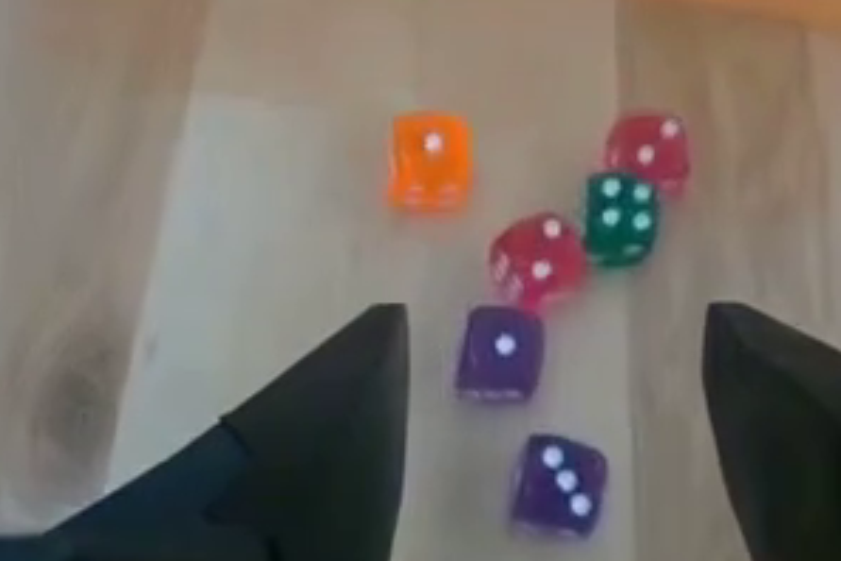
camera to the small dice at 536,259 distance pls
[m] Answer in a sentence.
Measured from the camera, the small dice at 536,259 is 0.161 metres away.
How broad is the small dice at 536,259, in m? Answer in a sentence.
Side to side, the width of the small dice at 536,259 is about 0.017 metres.
